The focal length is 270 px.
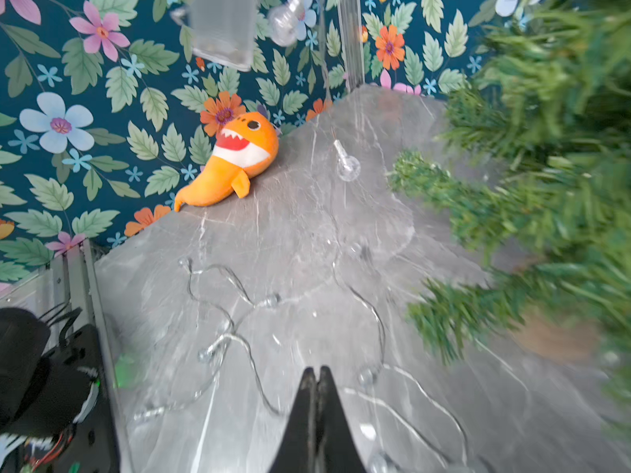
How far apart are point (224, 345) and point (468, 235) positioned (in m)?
0.289

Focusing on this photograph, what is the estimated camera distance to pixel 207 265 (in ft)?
1.347

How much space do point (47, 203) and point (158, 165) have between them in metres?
0.189

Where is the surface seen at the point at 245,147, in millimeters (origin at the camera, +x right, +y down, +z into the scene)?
(-122, -147, 459)

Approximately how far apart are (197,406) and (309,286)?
0.572ft

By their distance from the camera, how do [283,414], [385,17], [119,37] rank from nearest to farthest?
[283,414]
[119,37]
[385,17]

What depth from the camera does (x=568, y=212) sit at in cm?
13.0

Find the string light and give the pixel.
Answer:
(234,326)

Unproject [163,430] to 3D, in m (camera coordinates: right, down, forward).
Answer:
(-0.161, 0.190, 0.280)

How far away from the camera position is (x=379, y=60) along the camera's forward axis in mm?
660

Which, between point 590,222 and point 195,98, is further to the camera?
point 195,98

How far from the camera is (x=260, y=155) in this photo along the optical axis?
1.541 ft

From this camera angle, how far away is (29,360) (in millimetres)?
238

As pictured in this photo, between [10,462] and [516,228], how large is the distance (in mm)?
475

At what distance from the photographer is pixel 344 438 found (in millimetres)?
66

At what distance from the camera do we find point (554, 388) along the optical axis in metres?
0.238

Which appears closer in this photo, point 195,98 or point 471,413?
point 471,413

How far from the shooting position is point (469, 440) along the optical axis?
0.228 metres
